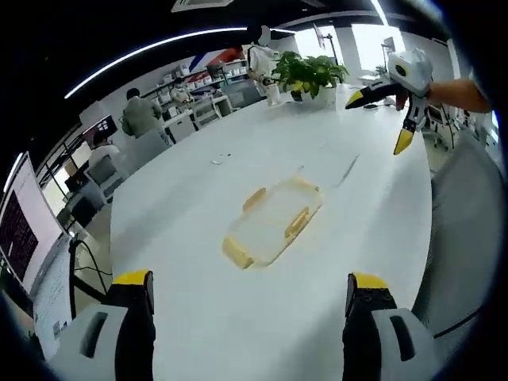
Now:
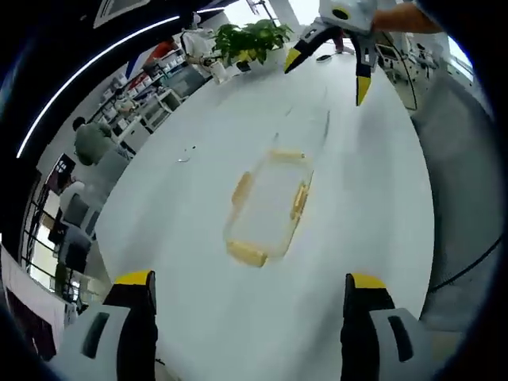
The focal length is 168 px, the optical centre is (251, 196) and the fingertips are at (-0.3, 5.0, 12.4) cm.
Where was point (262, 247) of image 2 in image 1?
[252, 253]
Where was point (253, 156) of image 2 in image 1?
[275, 178]
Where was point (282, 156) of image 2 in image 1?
[299, 184]
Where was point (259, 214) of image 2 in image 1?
[260, 225]
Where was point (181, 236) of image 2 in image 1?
[188, 224]
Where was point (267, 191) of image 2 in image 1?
[275, 209]
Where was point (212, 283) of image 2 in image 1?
[197, 270]
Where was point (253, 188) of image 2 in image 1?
[265, 203]
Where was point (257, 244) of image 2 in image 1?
[249, 249]
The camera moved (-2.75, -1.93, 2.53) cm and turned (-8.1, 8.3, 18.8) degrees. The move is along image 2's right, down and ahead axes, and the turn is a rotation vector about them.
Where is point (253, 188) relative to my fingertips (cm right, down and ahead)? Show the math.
Match in image 1: (265, 203)
Lens distortion: small
With the camera's turn undone = (265, 203) rotated by (8.1, -8.3, -18.8) degrees = (239, 179)
Shift in x = 239 − 253 = -14 px
Pixels from centre = 239 − 251 = -12 px
Depth = (focal length × move right − pixels from centre × move ahead) ÷ shift = (168 × (-2.75) − (-12) × 2.53) ÷ (-14) = (-462 − (-30.36)) ÷ (-14) = -431.64 ÷ (-14) = 30.8 cm
Right of the camera = (x − centre x) × depth ÷ focal length = (253 − 251) × 30.8 ÷ 168 = 0.4 cm
Down from the camera = (y − centre y) × depth ÷ focal length = (188 − 196) × 30.8 ÷ 168 = -1.5 cm
Offset = (right, down, depth) − fingertips = (0.4, -1.5, 30.8) − (-0.3, 5.0, 12.4) = (0.7, -6.5, 18.4) cm
Would the fingertips close on that exact spot? no
